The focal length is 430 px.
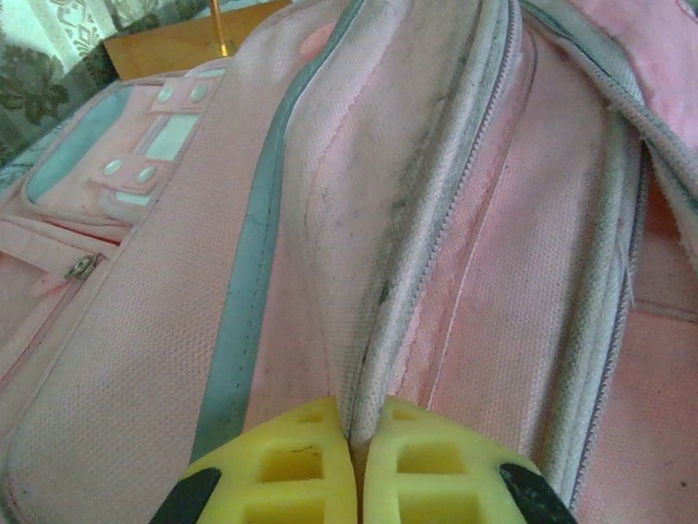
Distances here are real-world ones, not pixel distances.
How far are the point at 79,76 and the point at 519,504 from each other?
20.48 inches

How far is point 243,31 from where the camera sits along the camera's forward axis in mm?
461

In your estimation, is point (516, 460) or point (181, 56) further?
point (181, 56)

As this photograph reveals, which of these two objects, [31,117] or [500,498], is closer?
[500,498]

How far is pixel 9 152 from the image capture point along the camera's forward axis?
1.276 ft

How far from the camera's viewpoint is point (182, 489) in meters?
0.059

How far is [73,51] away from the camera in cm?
40.8

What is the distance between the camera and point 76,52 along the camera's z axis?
0.411 metres

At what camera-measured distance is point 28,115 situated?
0.392 meters

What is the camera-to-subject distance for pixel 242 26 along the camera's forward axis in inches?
18.27

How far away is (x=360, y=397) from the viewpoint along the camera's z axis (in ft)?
0.260

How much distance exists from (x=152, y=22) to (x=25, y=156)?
21.4cm

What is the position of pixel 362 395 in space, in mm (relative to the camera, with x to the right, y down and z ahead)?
(2, 25, 79)

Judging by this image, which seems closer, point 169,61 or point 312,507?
point 312,507

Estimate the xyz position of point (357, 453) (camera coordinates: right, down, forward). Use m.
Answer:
(0.001, 0.031, 0.068)

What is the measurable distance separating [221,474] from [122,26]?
52.6 cm

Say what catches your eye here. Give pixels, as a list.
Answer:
- backpack [436,218]

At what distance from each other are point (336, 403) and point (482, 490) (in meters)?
0.034
